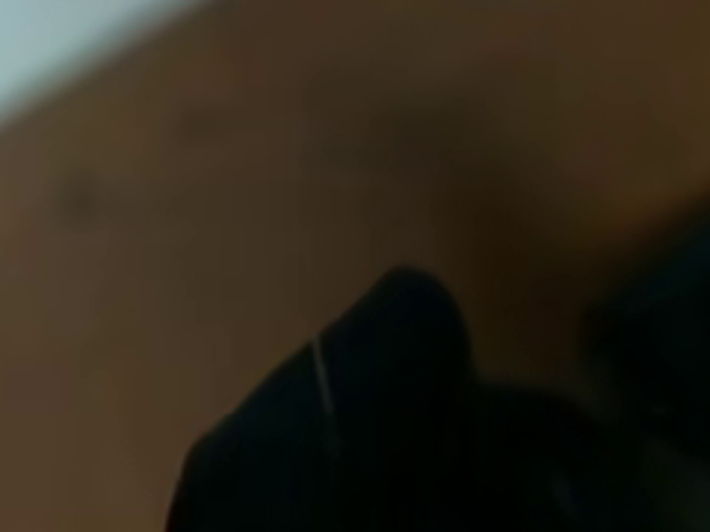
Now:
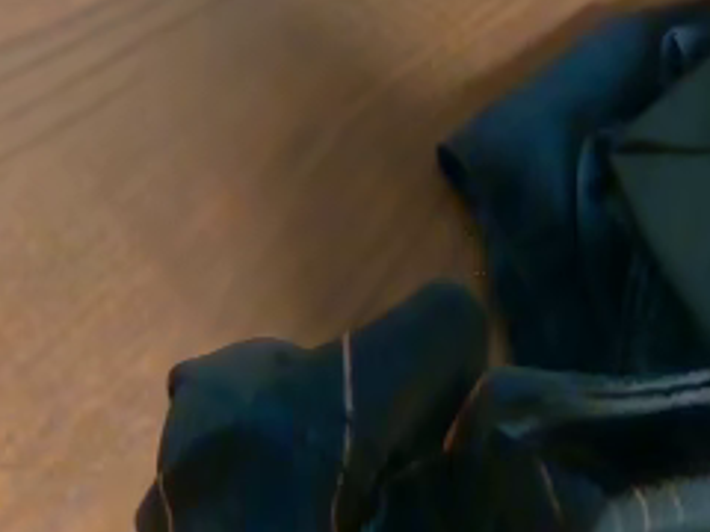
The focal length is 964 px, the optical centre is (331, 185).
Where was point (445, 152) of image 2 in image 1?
[593, 308]
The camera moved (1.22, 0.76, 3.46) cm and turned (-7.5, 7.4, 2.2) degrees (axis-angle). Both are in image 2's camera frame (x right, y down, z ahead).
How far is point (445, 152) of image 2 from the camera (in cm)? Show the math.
Same point in image 1: (593, 308)
Lens distortion: small
Without the rotation = (593, 308) rotated by (7.5, -7.4, -2.2) degrees = (464, 172)
Disparity in y = 172 - 152 = 20 px
Pixels from centre = 172 - 185 = -13 px
Depth = (focal length * move down - pixels from centre * move ahead) / disparity = (964 * 0.76 - (-13) * 3.46) / 20 = (732.64 - (-44.98)) / 20 = 777.62 / 20 = 38.9 cm
